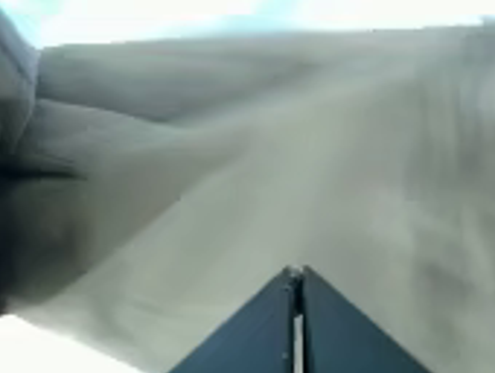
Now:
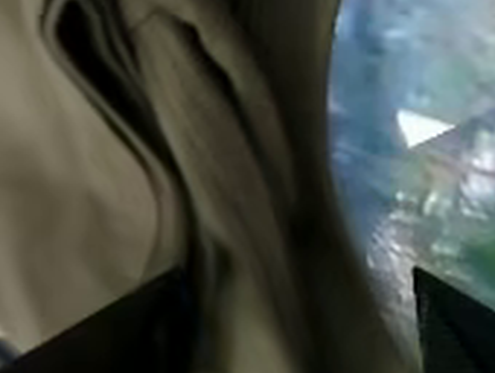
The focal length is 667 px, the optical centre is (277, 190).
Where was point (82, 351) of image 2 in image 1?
on the gripper
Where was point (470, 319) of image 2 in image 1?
on the gripper
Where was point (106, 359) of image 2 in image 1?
on the gripper
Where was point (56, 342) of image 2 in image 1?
on the gripper
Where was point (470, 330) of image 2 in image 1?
on the gripper
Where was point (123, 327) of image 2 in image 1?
on the gripper
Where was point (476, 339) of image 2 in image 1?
on the gripper
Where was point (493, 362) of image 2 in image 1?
on the gripper
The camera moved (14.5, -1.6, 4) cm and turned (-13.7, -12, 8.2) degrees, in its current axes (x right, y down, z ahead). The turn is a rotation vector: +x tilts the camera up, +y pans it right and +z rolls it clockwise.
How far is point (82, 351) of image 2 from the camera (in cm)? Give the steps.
Match in image 1: it moves with the camera, so can't triangulate
Estimated depth ≈ 11.4 cm
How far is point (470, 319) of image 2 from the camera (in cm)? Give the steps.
Match in image 1: it moves with the camera, so can't triangulate
Estimated depth ≈ 13.0 cm
